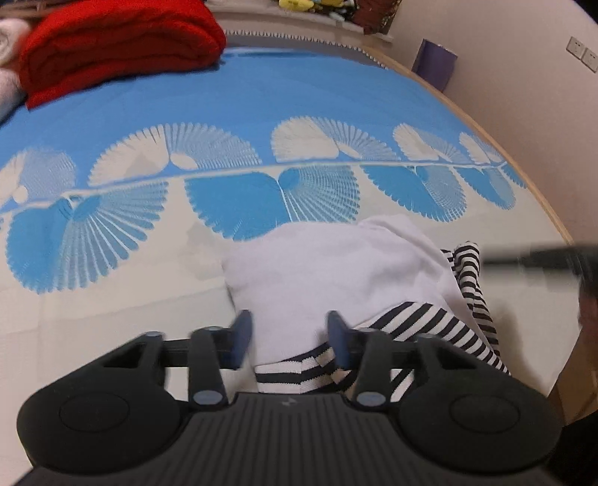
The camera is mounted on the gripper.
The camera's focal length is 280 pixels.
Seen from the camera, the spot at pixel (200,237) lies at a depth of 320 mm.
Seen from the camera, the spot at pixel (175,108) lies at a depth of 479 mm.
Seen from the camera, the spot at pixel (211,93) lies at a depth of 537 mm.
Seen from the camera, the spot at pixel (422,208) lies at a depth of 448 mm.
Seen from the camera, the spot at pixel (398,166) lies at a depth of 508 mm.
